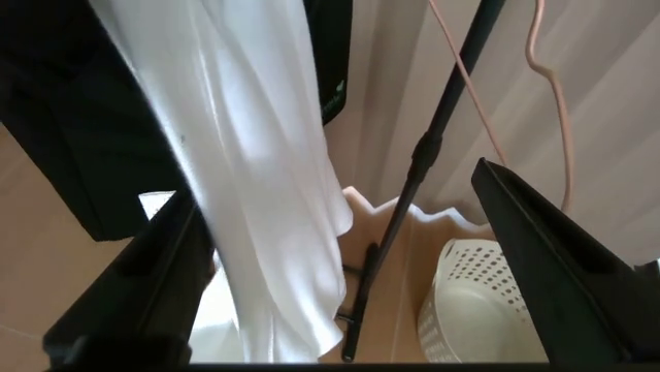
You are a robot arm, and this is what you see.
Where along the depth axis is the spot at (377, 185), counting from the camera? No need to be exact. 50 inches
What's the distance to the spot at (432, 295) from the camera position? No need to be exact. 35 inches
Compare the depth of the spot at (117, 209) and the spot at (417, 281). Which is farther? the spot at (417, 281)
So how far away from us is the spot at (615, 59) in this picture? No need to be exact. 27 inches
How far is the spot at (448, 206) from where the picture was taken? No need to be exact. 51 inches
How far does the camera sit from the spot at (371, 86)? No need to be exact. 37 inches
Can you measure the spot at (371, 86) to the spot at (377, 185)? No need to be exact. 17 inches
